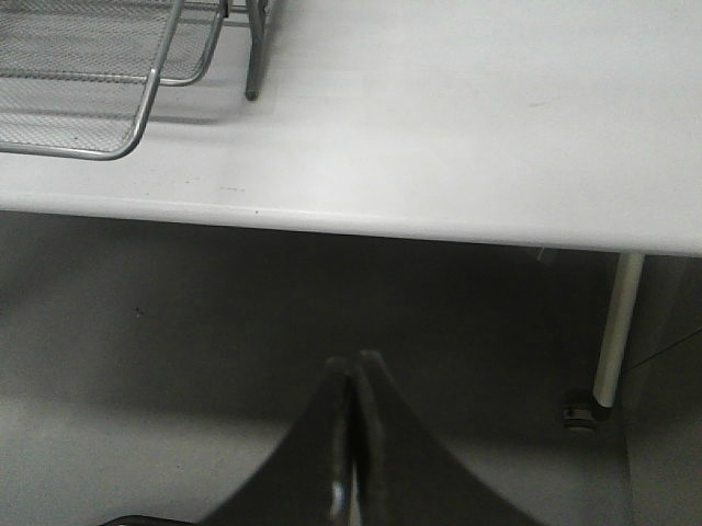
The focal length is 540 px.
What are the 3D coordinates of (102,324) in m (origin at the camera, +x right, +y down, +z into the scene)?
(-0.532, 0.162, 1.181)

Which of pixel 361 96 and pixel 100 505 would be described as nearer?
pixel 361 96

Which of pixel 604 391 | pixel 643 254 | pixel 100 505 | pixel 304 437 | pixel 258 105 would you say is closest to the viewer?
pixel 304 437

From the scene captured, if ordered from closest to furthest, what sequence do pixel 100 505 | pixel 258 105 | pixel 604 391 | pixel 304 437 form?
pixel 304 437 < pixel 258 105 < pixel 604 391 < pixel 100 505

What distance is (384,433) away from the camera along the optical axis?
80mm

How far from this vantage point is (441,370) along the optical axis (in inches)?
43.37

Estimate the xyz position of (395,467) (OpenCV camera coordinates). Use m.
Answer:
(0.006, 0.028, 0.071)

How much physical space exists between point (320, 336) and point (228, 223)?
0.746 m

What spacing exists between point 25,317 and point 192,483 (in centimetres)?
53.3

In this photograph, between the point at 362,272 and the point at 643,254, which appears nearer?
the point at 643,254

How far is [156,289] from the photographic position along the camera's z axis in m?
1.208

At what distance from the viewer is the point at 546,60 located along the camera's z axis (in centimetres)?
48.5

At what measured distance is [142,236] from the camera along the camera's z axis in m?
1.262

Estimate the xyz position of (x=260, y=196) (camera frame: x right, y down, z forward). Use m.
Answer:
(-0.070, -0.043, 0.431)

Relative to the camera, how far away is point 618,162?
436 millimetres

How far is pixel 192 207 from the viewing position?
0.430m

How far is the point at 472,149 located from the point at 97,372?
993mm

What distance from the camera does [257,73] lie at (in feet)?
1.563

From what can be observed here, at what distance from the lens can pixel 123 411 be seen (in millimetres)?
1100

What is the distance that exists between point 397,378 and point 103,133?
0.796 meters

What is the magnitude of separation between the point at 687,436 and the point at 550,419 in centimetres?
32.8

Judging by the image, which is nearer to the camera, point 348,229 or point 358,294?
point 348,229

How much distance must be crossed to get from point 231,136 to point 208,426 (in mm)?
786
